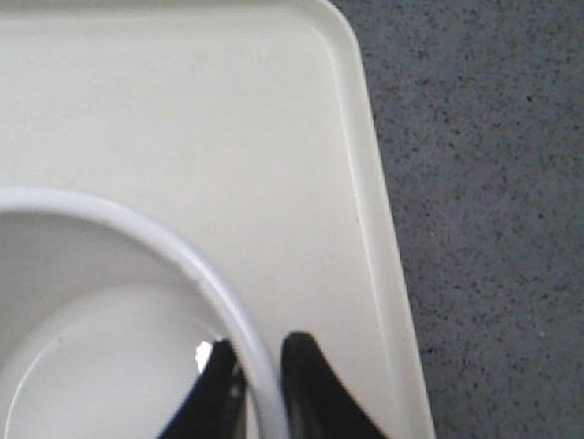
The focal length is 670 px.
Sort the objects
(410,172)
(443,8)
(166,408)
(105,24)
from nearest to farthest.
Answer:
(166,408) < (105,24) < (410,172) < (443,8)

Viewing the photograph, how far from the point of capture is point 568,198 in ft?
1.050

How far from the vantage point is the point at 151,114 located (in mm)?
278

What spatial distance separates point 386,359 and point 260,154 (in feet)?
0.325

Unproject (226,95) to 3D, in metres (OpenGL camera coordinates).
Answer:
(-0.028, 0.053, -0.288)

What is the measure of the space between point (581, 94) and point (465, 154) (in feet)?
0.236

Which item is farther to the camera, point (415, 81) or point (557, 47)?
point (557, 47)

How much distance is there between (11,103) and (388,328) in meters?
0.176

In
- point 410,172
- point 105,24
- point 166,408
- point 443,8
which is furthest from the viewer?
point 443,8

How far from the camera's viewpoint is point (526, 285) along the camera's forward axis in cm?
30.5

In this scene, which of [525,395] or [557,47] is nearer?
[525,395]

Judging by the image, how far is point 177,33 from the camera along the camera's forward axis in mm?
288

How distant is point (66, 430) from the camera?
0.517ft

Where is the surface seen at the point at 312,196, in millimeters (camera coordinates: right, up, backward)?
(9, 10, -287)

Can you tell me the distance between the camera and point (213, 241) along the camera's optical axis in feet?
0.896

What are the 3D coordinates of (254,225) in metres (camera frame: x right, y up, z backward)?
(-0.015, -0.002, -0.278)

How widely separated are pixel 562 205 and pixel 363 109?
105 millimetres

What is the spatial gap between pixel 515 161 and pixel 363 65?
3.27 inches

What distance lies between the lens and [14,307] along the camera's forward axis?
146 mm

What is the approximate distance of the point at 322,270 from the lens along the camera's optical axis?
281 mm

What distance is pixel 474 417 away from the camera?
28.6 centimetres

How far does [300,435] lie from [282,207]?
199mm

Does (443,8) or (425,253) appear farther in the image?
(443,8)
